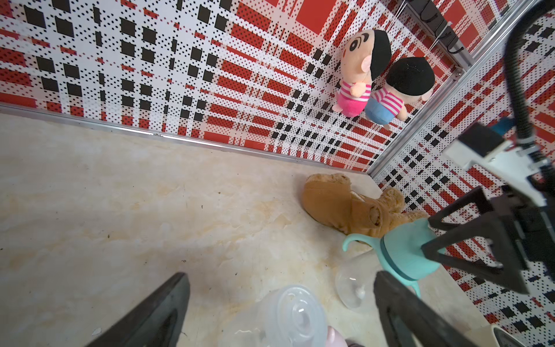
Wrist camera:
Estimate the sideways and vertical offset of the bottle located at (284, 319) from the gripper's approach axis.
3 millimetres to the right and 74 millimetres down
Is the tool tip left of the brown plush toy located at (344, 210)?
Yep
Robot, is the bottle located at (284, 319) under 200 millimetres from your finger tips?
Yep
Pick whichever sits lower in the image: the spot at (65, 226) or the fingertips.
The fingertips
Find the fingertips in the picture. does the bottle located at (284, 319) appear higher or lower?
Lower
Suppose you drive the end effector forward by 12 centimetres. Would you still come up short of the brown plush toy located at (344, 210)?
Yep
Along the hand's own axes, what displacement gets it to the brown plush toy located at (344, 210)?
139 millimetres to the right, 173 millimetres down and 280 millimetres forward
